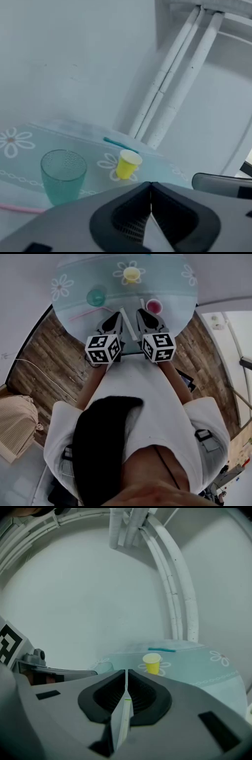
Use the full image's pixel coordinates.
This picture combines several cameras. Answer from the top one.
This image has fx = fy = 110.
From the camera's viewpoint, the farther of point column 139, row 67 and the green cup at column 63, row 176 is point column 139, row 67.
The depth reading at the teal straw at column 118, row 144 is 537 millimetres.
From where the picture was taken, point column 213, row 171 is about 590 millimetres away.
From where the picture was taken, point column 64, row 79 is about 575 millimetres away.
